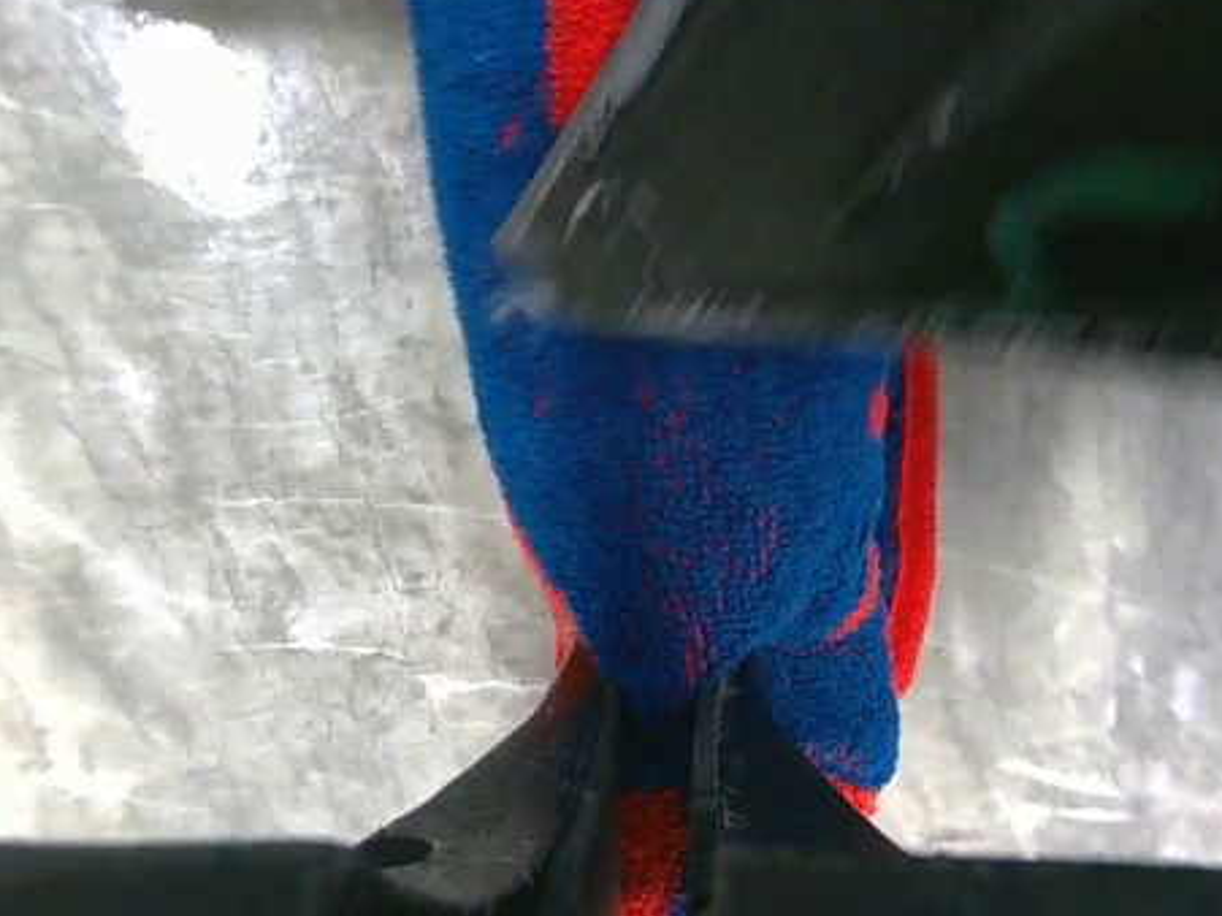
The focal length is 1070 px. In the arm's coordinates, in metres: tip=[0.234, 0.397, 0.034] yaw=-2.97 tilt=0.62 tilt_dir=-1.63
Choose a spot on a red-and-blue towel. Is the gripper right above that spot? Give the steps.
Red-and-blue towel: pixel (724, 505)
Spot straight below the gripper: (653, 595)
Offset right in the image ≈ 0.003 m
Offset up in the image ≈ 0.029 m
Image right, in the arm's axes = (cos(yaw), sin(yaw)) = (cos(-2.97), sin(-2.97)) = (-0.985, -0.171)
Image up, in the arm's axes = (-sin(yaw), cos(yaw)) = (0.171, -0.985)
Move = offset right × image right + offset up × image up = 0.003 × (-0.985, -0.171) + 0.029 × (0.171, -0.985) = (0.002, -0.029) m
Target = tip + move = (0.234, 0.397) + (0.002, -0.029) = (0.236, 0.368) m
Distance to move = √(0.002² + (-0.029)²) = 0.029 m
Lined up (within 0.02 m)? 0.029 ≥ 0.02, so no
